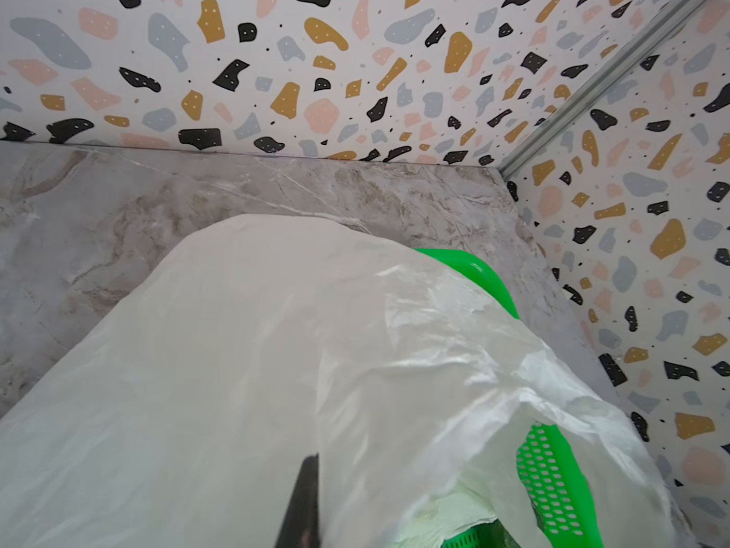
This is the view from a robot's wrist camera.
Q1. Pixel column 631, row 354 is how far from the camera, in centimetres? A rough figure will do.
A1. Around 72 cm.

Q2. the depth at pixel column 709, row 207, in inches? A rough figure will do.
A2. Around 24 in.

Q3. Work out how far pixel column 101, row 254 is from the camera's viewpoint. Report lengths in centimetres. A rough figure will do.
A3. Around 34 cm.

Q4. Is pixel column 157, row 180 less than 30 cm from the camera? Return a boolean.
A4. False

